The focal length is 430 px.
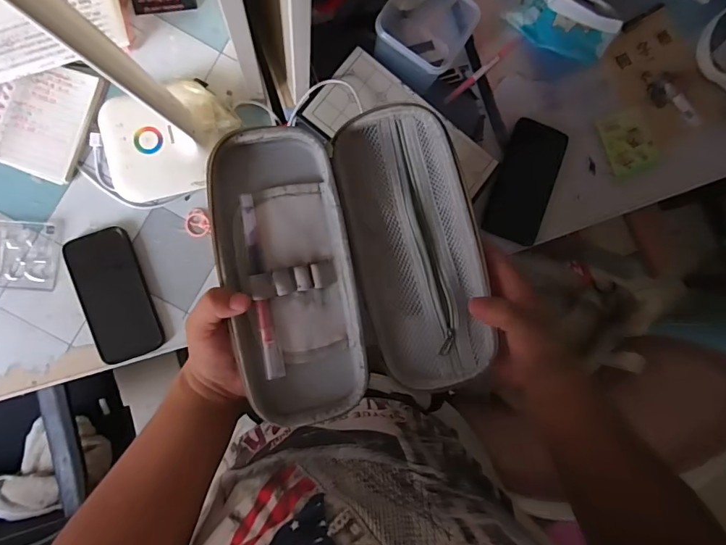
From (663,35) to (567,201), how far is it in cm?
30.4

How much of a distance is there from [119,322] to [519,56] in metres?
0.645

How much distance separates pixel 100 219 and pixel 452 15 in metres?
0.536

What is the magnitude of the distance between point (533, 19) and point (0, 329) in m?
0.807

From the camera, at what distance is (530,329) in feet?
1.062

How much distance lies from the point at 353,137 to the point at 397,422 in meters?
0.251

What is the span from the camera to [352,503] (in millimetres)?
283

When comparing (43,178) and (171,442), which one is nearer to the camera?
(171,442)

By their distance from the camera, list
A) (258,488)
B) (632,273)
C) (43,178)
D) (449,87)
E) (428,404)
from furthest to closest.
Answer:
(632,273) → (449,87) → (43,178) → (428,404) → (258,488)

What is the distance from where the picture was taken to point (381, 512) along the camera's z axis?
27.6 centimetres

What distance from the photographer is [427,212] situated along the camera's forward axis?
36.3 cm

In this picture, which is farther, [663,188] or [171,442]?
[663,188]

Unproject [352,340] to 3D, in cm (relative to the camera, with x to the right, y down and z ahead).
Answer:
(-0.9, 5.5, 34.9)

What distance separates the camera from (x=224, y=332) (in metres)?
0.322

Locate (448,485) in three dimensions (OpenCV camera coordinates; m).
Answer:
(0.060, 0.151, 0.311)

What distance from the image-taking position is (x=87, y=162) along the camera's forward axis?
53.3cm

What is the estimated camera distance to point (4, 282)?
520 millimetres

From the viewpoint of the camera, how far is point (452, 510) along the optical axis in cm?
28.3

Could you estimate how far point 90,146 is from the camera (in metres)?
0.533

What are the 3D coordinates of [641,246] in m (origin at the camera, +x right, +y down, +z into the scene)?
(0.505, -0.046, 0.803)

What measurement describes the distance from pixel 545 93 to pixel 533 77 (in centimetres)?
3.0

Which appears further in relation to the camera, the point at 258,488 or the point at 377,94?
the point at 377,94

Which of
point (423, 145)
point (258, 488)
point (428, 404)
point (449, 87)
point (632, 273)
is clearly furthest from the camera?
point (632, 273)
